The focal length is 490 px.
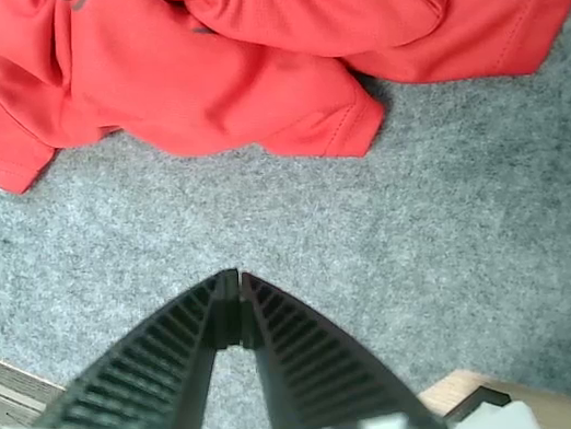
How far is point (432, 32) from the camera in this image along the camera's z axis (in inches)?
8.16

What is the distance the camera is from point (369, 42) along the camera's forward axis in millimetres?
203

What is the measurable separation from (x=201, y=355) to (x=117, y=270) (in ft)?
0.614

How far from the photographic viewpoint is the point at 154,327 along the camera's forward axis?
10.5cm

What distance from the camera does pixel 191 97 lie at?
0.213 metres

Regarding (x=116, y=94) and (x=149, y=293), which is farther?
(x=149, y=293)

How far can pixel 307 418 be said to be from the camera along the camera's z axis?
0.083 meters

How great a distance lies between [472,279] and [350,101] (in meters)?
0.099

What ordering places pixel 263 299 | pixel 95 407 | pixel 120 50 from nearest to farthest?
1. pixel 95 407
2. pixel 263 299
3. pixel 120 50

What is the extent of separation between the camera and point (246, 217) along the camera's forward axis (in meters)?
0.252

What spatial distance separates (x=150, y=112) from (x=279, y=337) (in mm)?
149

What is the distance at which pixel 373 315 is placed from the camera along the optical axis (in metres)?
0.242

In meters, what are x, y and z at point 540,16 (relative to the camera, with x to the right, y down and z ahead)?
(0.104, -0.081, 0.204)

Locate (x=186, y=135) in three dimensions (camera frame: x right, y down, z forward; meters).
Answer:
(-0.046, -0.037, 0.226)

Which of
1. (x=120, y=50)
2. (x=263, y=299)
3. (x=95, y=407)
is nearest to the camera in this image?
(x=95, y=407)

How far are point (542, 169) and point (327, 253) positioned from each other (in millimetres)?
102

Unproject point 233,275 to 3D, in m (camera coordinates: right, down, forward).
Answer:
(-0.014, 0.016, 0.132)

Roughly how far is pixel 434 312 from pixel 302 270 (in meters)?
0.065

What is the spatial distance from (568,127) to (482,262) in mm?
68

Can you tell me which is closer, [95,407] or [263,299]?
[95,407]

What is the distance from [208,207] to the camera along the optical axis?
25.7 cm

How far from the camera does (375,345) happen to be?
24.4cm

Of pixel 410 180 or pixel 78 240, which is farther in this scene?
pixel 78 240
